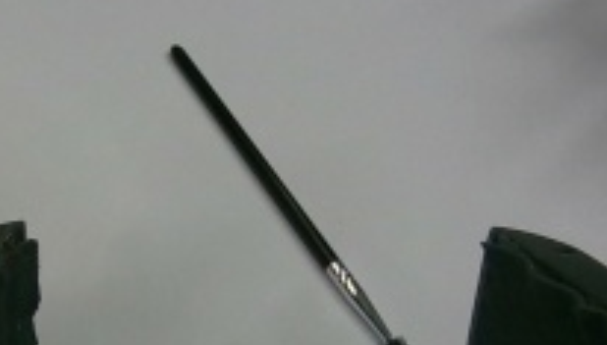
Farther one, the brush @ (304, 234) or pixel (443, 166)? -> pixel (443, 166)
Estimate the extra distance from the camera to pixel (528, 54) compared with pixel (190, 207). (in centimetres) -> 10 centimeters
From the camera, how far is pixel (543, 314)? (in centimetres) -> 9 centimeters
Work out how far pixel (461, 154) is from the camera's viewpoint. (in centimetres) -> 26 centimeters
